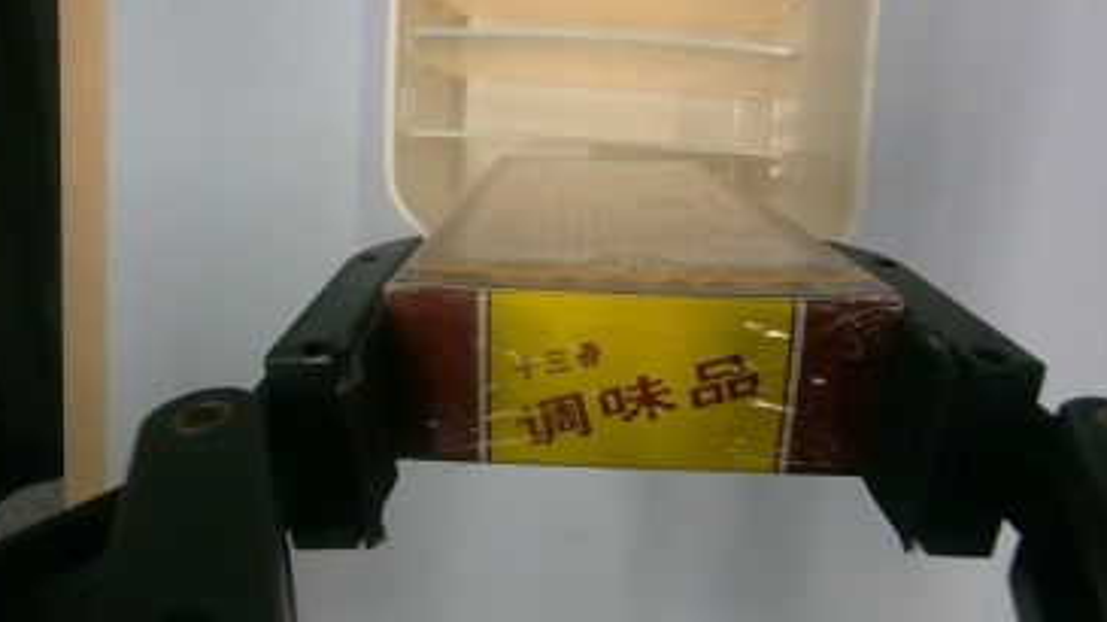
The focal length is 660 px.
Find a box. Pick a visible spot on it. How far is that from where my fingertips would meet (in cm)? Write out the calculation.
Where the fingertips would meet: at (603, 295), depth ≈ 11.2 cm
Box: at (638, 329), depth ≈ 7.6 cm
Forward = object depth - fingertip depth = 7.6 - 11.2 = -3.6 cm
Right of the fingertips ≈ 0.1 cm
Down from the fingertips ≈ 0.2 cm
Straight-line distance = sqrt(forward^2 + right^2 + down^2) = sqrt((-3.6)^2 + 0.1^2 + 0.2^2) = 3.6 cm
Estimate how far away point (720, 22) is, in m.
0.23
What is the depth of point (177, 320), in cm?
28.2
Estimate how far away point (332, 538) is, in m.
0.08
